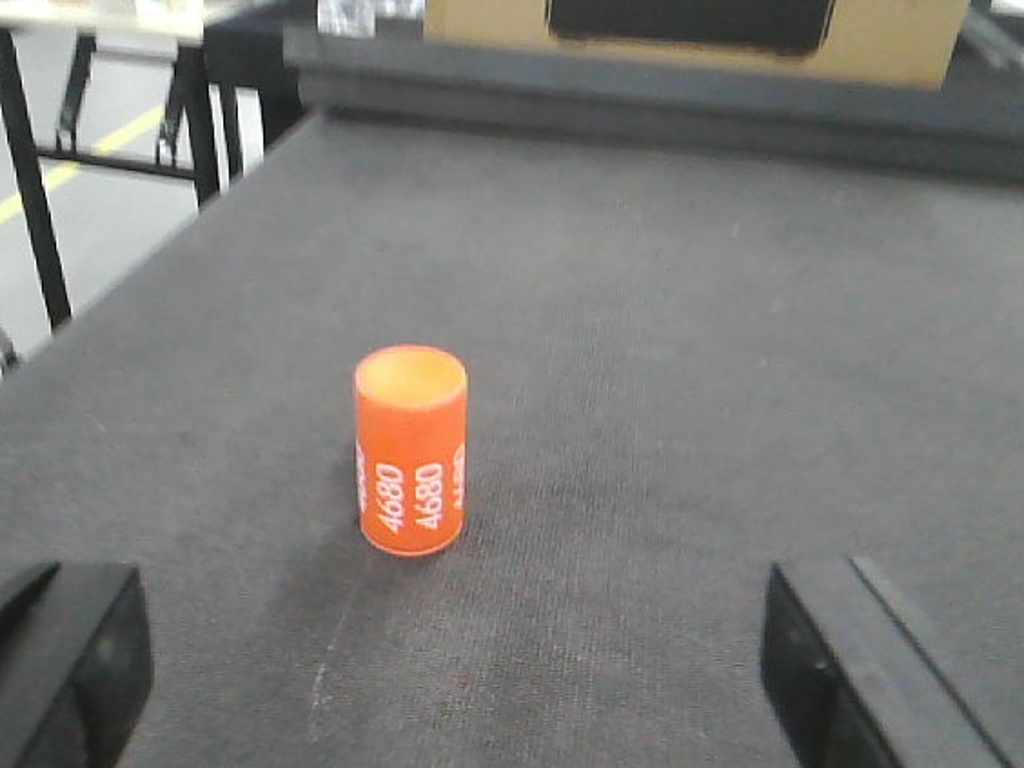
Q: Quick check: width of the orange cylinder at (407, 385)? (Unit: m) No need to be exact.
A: 0.04
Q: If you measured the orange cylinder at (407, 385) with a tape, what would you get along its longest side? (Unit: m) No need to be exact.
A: 0.09
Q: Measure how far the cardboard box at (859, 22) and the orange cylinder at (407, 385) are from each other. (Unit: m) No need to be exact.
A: 0.63
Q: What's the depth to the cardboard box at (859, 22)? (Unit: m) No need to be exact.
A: 0.78
